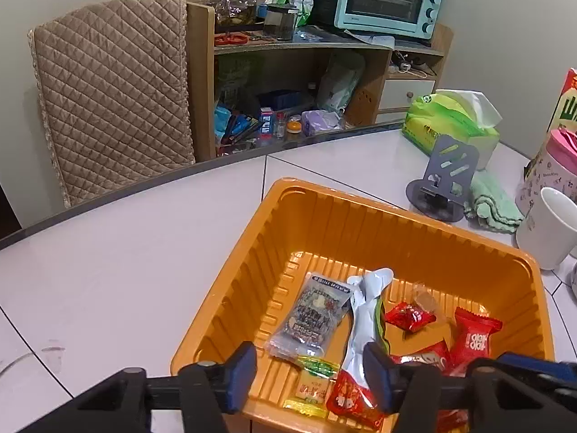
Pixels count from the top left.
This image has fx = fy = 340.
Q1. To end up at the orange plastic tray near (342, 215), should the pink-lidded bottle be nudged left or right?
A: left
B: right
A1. A

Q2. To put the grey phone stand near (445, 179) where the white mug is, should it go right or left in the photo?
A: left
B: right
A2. B

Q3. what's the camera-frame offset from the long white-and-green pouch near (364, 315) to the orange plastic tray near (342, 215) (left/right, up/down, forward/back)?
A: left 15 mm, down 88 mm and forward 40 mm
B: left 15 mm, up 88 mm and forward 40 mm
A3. B

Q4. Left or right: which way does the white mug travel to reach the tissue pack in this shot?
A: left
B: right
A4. A

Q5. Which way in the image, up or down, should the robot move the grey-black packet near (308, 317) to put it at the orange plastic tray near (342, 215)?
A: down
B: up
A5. B

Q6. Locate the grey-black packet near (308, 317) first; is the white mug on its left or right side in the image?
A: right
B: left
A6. A

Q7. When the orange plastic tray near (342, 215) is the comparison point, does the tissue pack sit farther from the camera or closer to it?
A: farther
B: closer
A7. A

